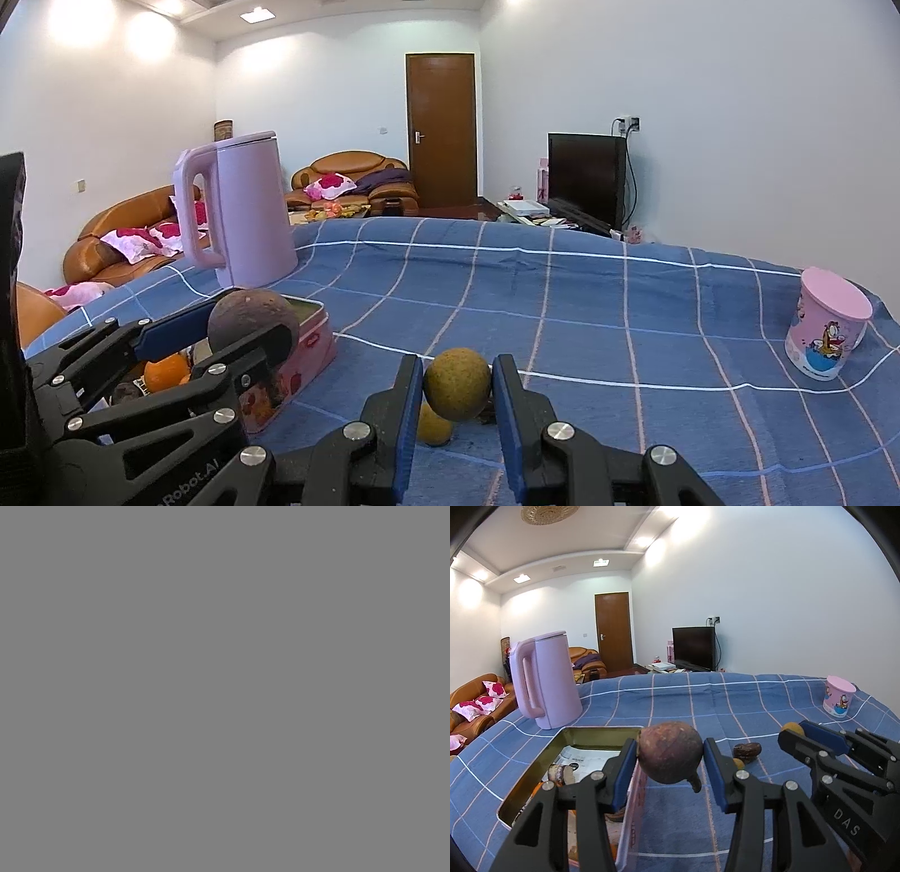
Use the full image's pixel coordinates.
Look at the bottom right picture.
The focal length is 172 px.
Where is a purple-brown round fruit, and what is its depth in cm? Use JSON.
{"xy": [671, 753], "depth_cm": 10.3}
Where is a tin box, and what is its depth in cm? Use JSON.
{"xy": [534, 759], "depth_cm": 16.5}
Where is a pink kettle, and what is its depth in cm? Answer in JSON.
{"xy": [547, 681], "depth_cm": 29.8}
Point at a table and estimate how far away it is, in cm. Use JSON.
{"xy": [745, 703], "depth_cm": 38.1}
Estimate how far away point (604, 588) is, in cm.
338.7
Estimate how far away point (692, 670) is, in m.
1.90
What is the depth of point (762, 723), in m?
0.31
